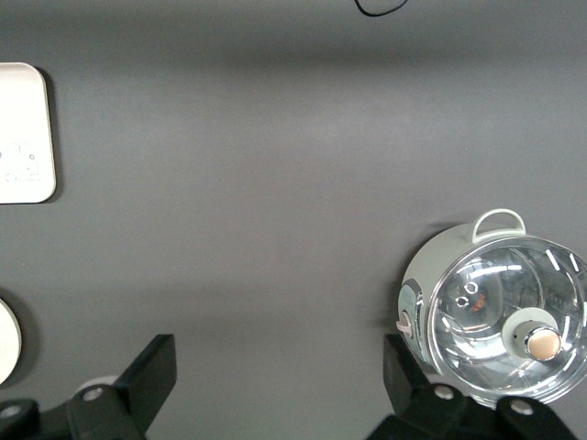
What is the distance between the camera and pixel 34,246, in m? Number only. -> 0.60
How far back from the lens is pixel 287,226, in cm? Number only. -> 59
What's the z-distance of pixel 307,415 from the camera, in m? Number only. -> 0.63
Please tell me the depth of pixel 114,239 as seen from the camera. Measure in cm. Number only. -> 60
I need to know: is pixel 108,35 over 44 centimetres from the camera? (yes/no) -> yes
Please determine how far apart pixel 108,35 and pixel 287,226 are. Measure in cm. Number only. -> 42
